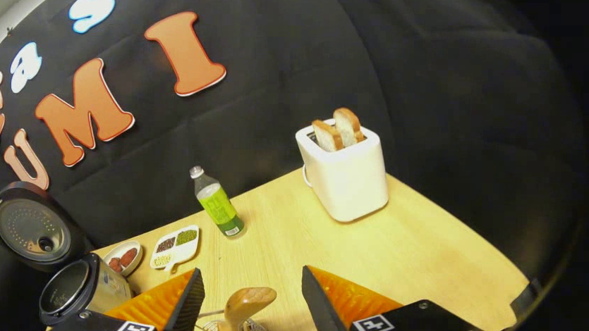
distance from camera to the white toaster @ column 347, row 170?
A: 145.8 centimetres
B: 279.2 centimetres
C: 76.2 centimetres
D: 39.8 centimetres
D
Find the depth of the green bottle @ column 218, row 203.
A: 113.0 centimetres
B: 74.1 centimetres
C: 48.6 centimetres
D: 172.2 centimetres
C
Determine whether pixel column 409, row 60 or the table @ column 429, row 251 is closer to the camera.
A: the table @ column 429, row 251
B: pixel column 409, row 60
A
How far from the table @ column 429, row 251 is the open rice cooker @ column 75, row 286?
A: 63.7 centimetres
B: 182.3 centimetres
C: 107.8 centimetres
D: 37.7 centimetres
A
